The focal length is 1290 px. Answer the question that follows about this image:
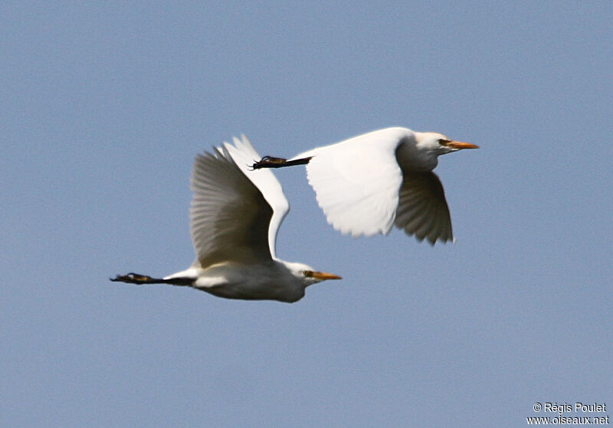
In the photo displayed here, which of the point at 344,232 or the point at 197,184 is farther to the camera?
the point at 197,184

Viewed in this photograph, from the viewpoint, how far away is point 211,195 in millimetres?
15391

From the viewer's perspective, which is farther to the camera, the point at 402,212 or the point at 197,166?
the point at 402,212

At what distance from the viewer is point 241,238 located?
15.4 metres

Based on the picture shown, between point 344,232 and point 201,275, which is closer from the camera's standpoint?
point 344,232

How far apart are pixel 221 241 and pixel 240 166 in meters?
1.87

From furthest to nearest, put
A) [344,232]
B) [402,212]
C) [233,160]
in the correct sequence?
[402,212]
[233,160]
[344,232]

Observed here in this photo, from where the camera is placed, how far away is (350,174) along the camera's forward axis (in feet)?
42.8

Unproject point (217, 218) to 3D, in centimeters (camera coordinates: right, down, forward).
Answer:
(-107, 6, 1538)

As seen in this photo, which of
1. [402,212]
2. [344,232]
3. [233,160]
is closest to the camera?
[344,232]

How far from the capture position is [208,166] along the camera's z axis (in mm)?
15266

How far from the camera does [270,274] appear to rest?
15.5 m

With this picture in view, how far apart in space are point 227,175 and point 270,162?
0.78m

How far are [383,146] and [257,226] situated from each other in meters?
1.86

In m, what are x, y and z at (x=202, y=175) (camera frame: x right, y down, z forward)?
(-1.24, -0.46, 15.38)

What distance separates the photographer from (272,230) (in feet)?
52.7

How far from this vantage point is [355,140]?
14.8 metres

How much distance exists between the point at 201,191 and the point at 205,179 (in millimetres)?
169

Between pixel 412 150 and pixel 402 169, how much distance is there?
1.74ft

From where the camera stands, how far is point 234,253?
613 inches

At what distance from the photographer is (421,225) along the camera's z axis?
18.3 meters

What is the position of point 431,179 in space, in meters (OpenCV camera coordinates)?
(1.73, -0.48, 17.81)

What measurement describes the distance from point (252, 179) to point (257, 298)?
6.41ft
